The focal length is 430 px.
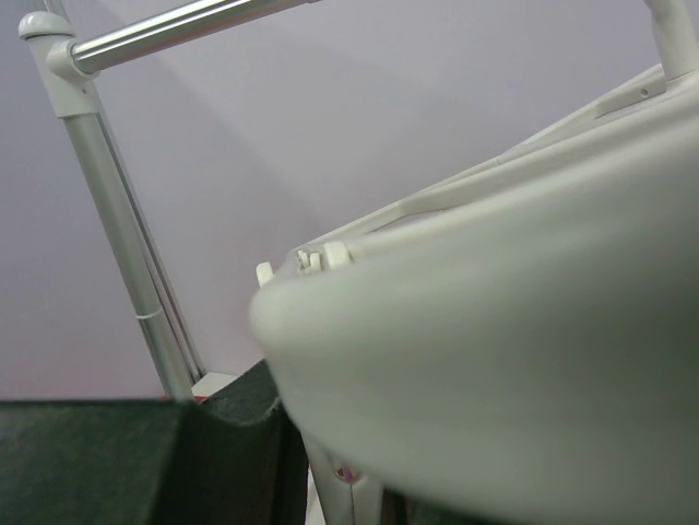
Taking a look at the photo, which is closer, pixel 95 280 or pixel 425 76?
pixel 425 76

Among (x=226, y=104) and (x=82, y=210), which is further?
(x=82, y=210)

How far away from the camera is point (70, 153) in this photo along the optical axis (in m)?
0.773

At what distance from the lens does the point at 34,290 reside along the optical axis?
2.354 feet

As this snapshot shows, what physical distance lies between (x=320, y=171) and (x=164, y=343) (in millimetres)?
394

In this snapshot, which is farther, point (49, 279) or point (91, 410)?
point (49, 279)

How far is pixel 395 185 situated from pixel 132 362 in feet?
2.160

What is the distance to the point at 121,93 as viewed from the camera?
760 mm

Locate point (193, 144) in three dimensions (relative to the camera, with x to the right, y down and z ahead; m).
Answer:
(-0.269, -0.208, 0.744)

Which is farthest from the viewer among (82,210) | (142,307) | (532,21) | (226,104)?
(82,210)

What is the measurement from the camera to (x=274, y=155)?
0.692m

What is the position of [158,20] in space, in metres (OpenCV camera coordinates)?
(-0.111, -0.143, 0.249)

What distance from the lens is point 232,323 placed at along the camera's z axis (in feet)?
2.974

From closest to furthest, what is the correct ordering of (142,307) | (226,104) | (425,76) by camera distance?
(142,307), (425,76), (226,104)

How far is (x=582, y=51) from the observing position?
19.04 inches

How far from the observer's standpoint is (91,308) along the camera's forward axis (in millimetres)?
804

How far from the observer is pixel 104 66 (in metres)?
0.276

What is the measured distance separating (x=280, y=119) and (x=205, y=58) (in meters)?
0.153

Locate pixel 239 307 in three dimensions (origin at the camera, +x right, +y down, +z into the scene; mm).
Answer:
(-222, 91, 877)

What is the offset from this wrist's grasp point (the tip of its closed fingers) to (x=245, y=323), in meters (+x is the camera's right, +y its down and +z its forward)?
(-0.211, 0.103, 0.739)

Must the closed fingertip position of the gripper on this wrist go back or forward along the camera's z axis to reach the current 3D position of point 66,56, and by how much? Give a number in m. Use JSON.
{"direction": "forward", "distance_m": 0.120}

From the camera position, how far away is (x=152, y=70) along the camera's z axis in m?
0.713

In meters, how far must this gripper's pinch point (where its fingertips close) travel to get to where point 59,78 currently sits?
0.269

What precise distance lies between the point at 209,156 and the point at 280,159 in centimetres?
14.3

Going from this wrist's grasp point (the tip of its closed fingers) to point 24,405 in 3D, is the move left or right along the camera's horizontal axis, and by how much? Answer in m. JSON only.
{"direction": "left", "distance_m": 0.024}

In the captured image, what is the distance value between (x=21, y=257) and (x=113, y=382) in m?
0.293

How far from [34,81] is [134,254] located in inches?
24.20
